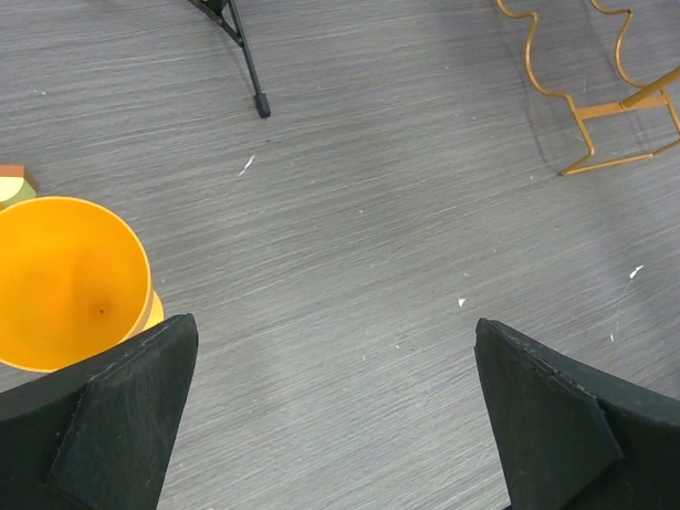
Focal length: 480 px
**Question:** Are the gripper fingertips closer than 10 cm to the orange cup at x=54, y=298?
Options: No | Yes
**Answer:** No

